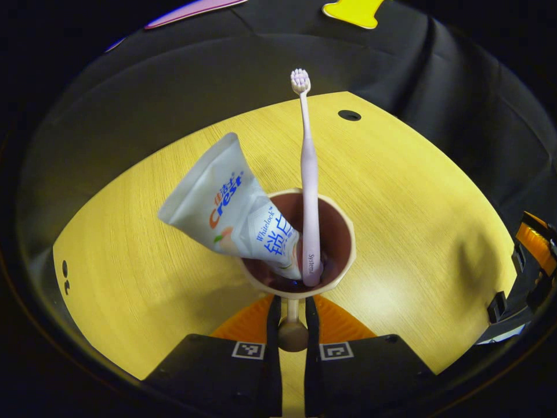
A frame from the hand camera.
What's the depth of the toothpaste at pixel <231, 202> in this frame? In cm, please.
7.4
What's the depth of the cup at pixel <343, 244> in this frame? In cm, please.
12.4
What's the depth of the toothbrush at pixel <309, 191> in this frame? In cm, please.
12.4
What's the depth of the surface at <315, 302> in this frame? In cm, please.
11.9
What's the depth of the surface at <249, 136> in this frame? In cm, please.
31.8
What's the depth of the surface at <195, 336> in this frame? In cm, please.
6.6
